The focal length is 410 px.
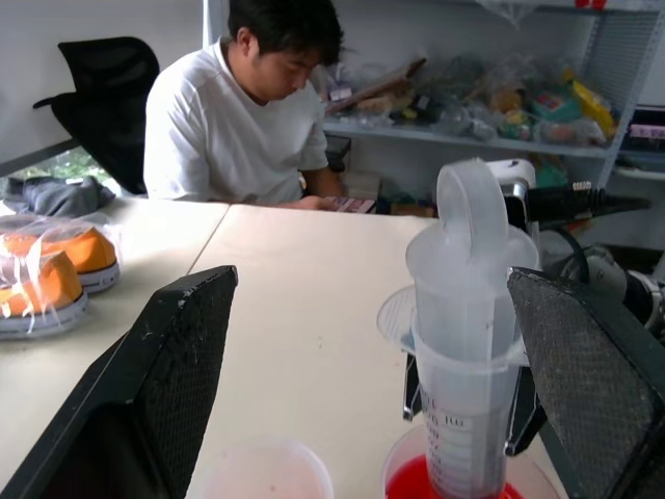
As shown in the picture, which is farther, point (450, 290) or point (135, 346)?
point (450, 290)

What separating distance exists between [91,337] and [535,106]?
1.638m

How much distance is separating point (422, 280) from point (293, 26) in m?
0.787

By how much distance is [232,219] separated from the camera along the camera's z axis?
0.698m

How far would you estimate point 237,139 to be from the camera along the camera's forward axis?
922 mm

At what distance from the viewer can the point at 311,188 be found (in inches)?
47.62

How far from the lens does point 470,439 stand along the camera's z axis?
0.529 ft

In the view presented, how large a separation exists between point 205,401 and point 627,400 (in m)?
0.072

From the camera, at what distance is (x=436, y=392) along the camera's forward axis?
156 mm

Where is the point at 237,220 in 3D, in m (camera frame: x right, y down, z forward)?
(-0.153, -0.054, 0.696)

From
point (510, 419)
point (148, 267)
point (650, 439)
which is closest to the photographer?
point (650, 439)

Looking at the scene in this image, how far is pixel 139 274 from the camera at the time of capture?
0.524 m

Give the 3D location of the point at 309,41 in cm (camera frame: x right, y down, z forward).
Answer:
(-3.8, -41.5, 80.1)

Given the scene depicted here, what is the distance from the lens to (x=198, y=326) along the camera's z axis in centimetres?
7.9

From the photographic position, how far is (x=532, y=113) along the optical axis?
59.98 inches

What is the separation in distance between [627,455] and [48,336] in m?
0.489

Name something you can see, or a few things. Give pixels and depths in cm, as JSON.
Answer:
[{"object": "white shirt", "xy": [234, 115], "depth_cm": 89.7}]

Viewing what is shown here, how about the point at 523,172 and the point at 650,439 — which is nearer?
the point at 650,439
